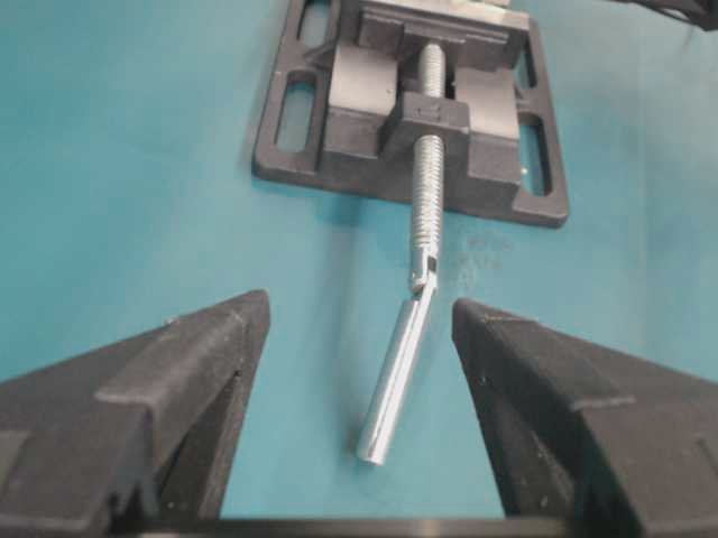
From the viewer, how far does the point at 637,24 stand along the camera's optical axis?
0.505m

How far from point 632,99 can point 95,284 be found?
0.339 meters

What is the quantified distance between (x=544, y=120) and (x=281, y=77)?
14.9 cm

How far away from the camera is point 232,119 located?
1.203 ft

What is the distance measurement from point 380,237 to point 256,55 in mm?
144

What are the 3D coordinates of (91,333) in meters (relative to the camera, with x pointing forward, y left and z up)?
(0.275, 0.098, -0.027)

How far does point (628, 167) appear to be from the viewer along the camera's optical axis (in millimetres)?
401

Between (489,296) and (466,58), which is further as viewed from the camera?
(466,58)

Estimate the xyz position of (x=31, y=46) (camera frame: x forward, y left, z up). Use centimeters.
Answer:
(37.5, 16.6, 11.5)

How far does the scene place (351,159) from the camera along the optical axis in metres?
0.332

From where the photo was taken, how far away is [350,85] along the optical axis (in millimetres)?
358

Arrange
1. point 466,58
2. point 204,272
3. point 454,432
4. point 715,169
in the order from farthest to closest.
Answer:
1. point 715,169
2. point 466,58
3. point 204,272
4. point 454,432

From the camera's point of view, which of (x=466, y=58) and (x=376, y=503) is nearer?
(x=376, y=503)

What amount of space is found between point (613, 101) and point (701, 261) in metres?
0.127

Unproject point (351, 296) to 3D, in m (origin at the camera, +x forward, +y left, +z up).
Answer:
(0.309, -0.002, -0.014)

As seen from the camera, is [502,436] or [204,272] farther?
[204,272]

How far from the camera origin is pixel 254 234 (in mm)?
321

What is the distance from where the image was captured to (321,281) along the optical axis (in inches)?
12.24

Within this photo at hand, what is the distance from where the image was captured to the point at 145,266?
0.299 meters

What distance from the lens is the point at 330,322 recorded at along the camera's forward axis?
0.978 ft

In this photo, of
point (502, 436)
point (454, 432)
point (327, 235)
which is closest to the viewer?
point (502, 436)

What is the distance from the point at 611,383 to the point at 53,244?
0.261 m

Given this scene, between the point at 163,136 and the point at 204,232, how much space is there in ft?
0.213
